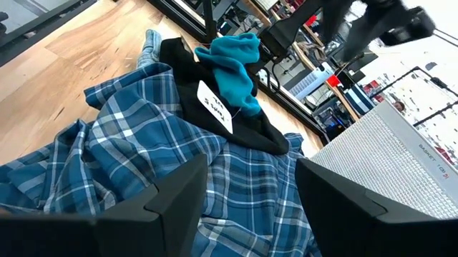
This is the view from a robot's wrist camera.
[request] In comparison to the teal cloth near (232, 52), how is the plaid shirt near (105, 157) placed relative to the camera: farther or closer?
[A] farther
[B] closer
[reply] [B] closer
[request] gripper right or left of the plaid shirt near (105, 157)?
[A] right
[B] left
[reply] [A] right
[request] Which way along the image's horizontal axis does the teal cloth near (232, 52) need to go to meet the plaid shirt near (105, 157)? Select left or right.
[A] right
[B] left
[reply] [B] left
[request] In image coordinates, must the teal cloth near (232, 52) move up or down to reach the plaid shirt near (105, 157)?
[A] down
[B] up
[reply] [A] down
